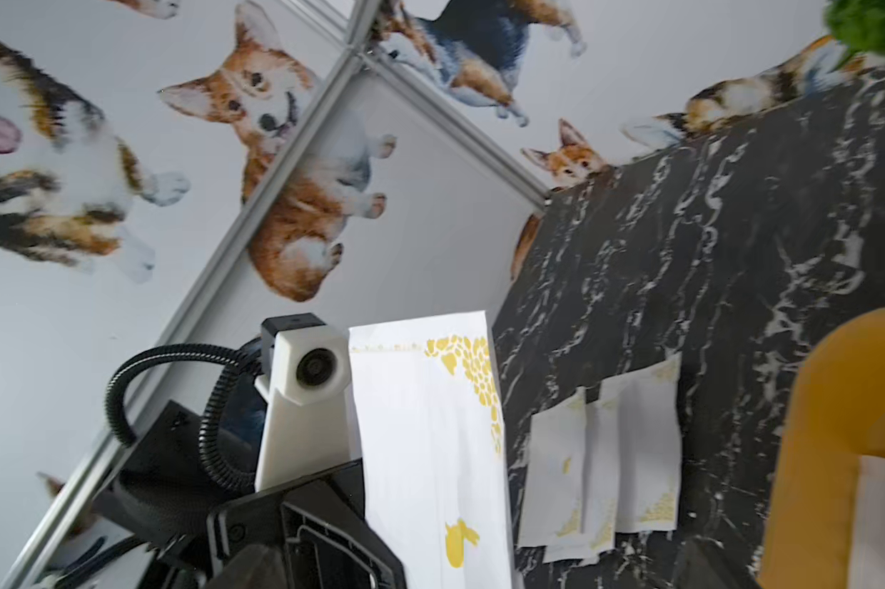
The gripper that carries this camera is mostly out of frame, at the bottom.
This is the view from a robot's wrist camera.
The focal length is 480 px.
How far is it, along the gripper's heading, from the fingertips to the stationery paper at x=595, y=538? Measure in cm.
Looks like 21.4 cm.

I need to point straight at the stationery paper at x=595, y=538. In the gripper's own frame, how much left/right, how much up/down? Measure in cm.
You'd move 9.3 cm to the right and 26.6 cm down.

